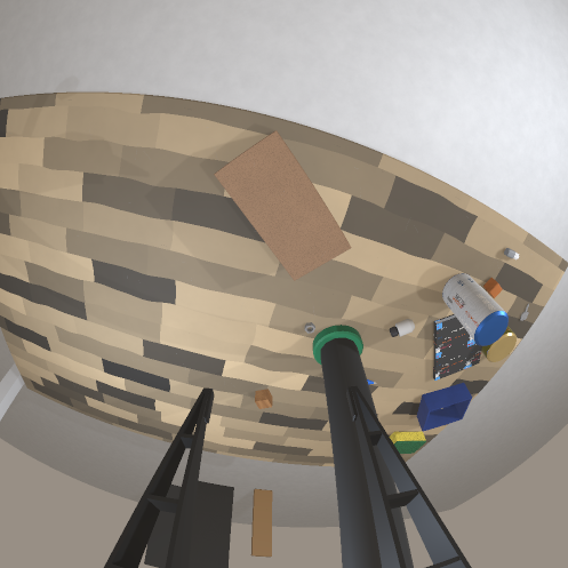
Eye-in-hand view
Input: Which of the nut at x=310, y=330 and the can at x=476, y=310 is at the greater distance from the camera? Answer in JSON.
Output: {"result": "nut"}
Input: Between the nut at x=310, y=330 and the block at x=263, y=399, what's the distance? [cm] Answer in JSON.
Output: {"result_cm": 18.6}
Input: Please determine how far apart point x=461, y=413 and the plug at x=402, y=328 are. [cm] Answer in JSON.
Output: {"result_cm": 38.4}
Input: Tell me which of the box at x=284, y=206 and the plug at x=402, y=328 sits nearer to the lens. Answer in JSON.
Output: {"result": "box"}
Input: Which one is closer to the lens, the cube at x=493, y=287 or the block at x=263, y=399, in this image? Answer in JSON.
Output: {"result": "cube"}
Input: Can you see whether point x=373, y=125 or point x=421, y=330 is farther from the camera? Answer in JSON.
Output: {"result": "point x=373, y=125"}
